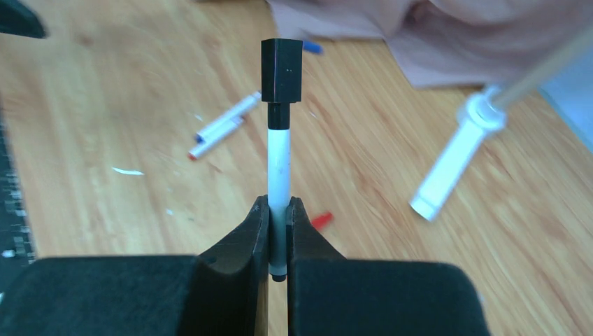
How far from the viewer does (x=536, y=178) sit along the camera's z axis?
41.3 centimetres

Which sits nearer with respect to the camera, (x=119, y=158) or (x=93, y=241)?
(x=93, y=241)

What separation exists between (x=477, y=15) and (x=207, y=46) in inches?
14.12

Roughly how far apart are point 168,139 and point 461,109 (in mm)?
402

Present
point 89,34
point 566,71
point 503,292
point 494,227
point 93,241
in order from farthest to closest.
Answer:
point 566,71, point 89,34, point 494,227, point 503,292, point 93,241

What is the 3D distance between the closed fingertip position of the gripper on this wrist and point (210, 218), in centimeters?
21.9

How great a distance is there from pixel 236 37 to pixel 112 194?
27.3 centimetres

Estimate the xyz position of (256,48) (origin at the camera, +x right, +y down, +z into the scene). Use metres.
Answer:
(-0.054, -0.172, 0.439)

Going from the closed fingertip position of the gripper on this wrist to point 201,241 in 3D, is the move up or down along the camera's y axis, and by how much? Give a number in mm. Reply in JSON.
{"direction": "down", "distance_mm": 65}

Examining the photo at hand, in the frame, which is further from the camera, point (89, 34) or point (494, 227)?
point (89, 34)

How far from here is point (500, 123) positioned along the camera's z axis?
1.331ft

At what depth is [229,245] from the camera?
0.086m

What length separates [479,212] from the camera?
385mm

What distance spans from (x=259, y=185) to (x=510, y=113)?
0.391 meters

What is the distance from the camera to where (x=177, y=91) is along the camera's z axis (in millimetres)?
399

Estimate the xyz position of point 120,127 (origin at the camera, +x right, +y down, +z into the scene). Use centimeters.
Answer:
(-21.5, -4.8, 37.2)

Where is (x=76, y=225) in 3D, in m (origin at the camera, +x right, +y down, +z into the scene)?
(-0.238, 0.065, 0.326)

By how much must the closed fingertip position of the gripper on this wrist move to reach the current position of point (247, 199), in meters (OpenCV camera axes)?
(-0.049, 0.020, 0.209)

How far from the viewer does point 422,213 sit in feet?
1.150

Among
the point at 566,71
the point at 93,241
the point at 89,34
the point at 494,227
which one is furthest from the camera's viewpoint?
the point at 566,71

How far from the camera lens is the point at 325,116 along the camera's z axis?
410mm

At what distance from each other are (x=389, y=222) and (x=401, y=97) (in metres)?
0.187

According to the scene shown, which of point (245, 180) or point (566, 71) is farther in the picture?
point (566, 71)

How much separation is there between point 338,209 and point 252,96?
0.608 feet

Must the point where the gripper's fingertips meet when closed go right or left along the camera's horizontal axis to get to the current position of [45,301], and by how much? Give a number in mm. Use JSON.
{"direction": "left", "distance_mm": 20}

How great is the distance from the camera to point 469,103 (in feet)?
1.357

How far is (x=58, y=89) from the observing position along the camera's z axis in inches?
15.01
